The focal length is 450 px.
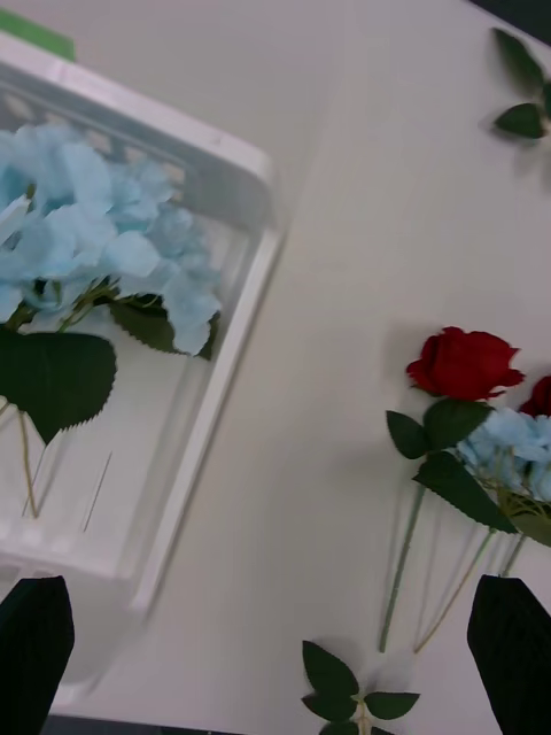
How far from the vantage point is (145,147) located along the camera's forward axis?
0.27m

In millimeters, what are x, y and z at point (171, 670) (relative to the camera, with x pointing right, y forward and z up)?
(-96, 423, -287)

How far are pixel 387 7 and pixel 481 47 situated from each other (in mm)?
95

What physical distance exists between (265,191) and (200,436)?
0.19 m

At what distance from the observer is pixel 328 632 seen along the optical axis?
0.45 m

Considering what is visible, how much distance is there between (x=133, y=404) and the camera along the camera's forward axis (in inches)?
14.77

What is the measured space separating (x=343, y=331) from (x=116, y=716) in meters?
0.42

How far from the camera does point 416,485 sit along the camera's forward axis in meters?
0.45

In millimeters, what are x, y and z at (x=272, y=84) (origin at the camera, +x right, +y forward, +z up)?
(0, 375, 238)

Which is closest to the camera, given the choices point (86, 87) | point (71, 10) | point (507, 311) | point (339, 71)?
point (86, 87)

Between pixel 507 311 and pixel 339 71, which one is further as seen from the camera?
pixel 507 311

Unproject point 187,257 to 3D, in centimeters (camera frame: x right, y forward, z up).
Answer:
(-5.8, 30.5, 7.4)

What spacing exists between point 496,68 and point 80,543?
22.26 inches

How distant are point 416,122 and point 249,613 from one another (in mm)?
484

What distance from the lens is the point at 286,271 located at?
397 mm

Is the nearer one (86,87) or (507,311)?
(86,87)

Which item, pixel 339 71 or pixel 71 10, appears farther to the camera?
pixel 339 71

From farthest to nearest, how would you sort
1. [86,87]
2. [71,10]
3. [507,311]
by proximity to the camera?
[507,311], [71,10], [86,87]

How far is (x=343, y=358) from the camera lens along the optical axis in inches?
16.43

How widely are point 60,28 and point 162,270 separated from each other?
0.746ft

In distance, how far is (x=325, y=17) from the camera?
14.81 inches

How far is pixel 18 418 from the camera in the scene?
35.9 cm

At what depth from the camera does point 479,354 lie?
14.74 inches
